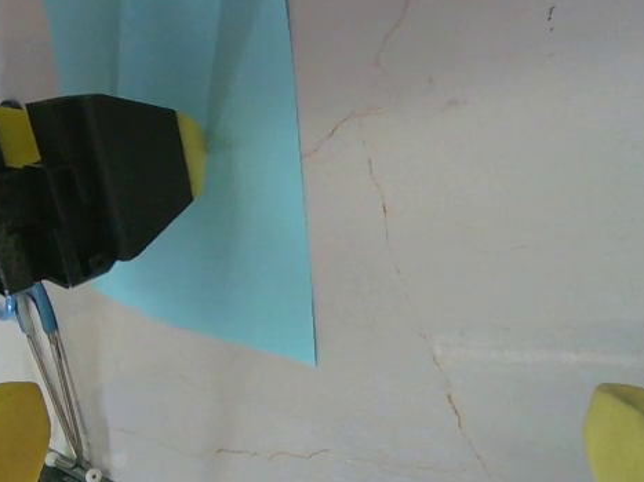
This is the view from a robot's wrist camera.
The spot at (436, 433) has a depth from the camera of 20.6 cm.
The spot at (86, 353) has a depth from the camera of 40.6 cm.
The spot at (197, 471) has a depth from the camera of 33.9 cm.
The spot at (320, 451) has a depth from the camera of 25.4 cm.
